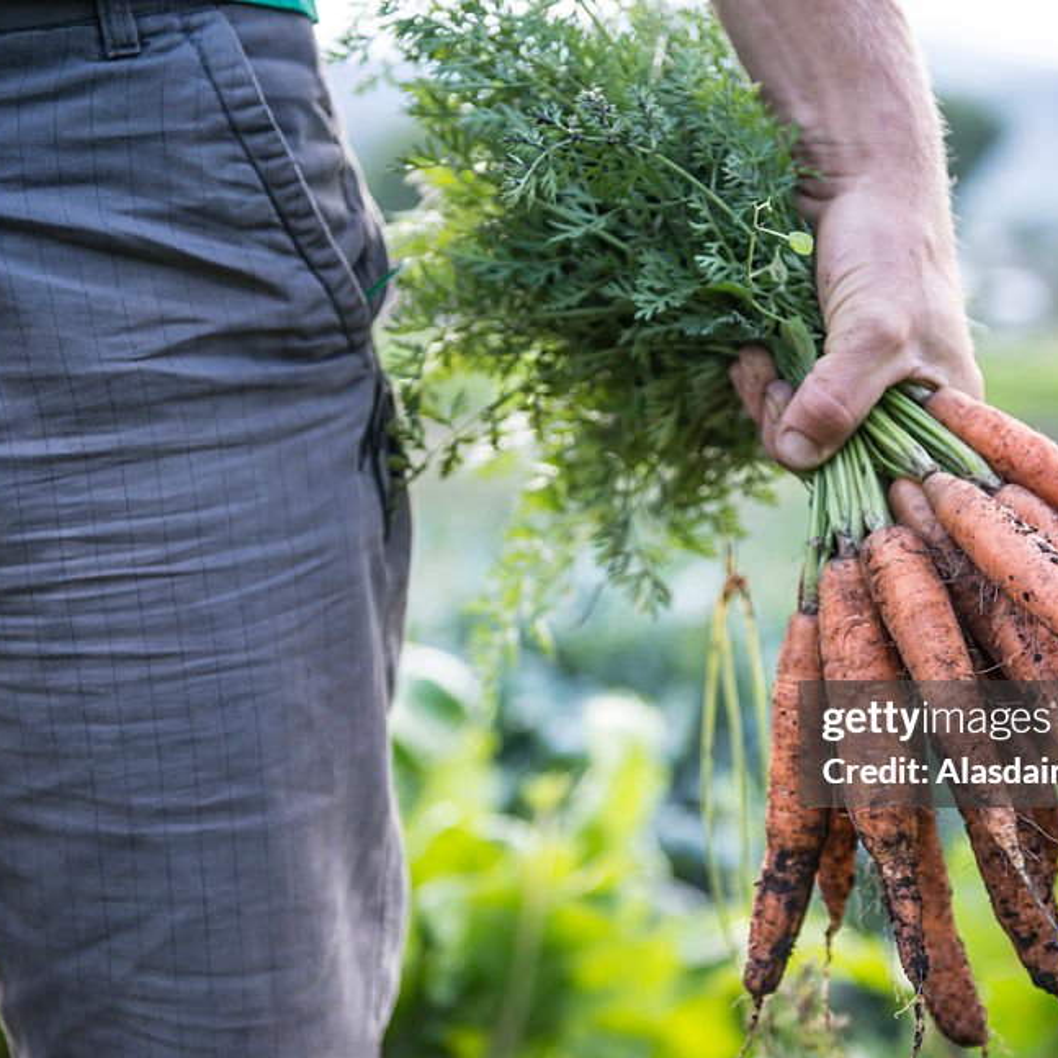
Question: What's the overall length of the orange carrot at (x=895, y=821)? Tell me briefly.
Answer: I'd say 0.179 m.

